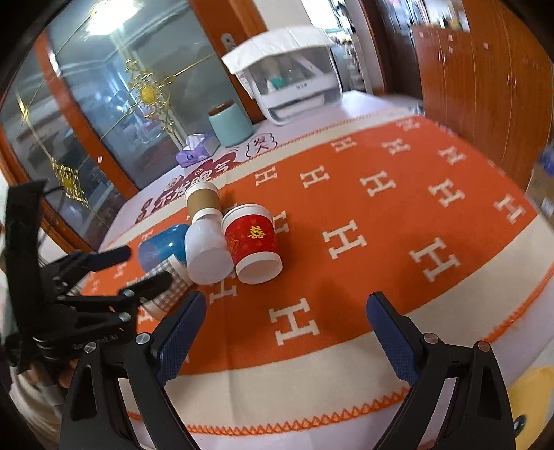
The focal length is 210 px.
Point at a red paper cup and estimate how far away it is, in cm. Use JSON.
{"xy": [252, 242], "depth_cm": 23.3}
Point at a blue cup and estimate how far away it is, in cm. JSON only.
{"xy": [161, 248], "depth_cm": 30.5}
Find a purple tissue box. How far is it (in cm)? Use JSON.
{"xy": [194, 152], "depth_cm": 62.8}
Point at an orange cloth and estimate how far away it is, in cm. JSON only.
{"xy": [381, 215], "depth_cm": 26.2}
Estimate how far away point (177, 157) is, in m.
0.645
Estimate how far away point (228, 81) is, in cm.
60.6
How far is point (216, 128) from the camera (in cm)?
57.6
